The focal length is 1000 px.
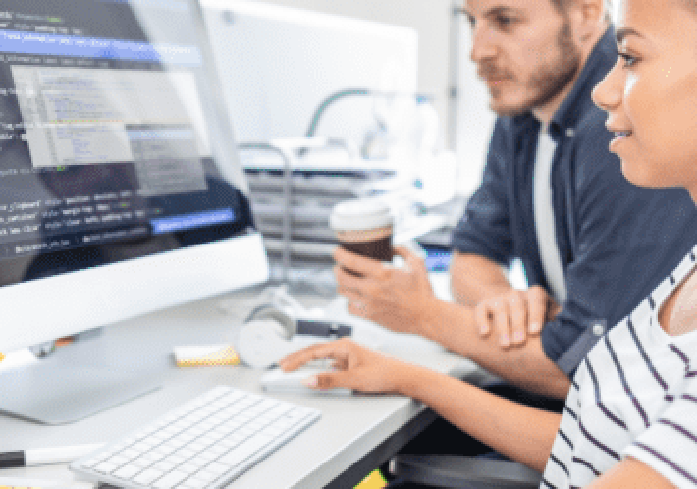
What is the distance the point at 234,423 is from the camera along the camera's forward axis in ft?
3.09

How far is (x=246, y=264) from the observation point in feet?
4.45

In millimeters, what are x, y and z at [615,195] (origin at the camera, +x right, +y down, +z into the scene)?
(354, -64, 1367)

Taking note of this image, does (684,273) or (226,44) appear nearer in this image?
(684,273)

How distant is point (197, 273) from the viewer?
48.9 inches

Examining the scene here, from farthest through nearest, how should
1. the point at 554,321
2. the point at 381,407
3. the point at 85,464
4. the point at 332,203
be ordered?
the point at 332,203 → the point at 554,321 → the point at 381,407 → the point at 85,464

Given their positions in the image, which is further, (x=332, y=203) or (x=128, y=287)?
(x=332, y=203)

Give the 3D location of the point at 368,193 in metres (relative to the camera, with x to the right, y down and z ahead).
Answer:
(0.03, -0.09, 1.80)

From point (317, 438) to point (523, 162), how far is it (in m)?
0.88

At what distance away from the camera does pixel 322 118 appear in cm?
265

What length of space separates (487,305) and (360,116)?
1.47 m

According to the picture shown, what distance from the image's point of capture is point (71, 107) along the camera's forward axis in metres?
1.10

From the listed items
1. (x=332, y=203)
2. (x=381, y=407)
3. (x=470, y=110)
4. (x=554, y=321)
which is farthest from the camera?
(x=470, y=110)

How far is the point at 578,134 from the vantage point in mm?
1493

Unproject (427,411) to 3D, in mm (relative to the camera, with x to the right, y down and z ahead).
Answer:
(89, 191, 1139)

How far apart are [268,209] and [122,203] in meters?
0.69

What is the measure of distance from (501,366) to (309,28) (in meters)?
1.32

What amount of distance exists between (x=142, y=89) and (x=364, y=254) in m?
0.36

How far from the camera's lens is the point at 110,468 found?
80cm

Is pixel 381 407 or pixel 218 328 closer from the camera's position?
pixel 381 407

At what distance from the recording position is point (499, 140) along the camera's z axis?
1.75 meters

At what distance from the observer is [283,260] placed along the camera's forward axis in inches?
71.9

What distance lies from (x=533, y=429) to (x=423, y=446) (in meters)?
0.34
